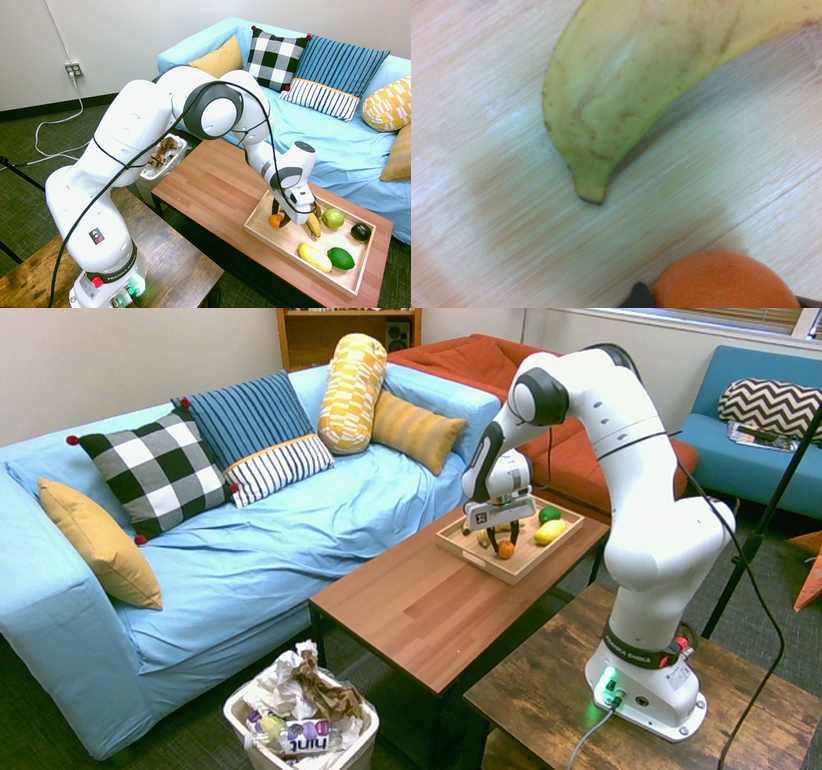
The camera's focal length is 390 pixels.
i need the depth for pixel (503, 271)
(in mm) 137 mm
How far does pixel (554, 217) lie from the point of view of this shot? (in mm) 137 mm
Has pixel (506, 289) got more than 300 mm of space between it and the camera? No
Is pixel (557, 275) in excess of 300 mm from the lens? No
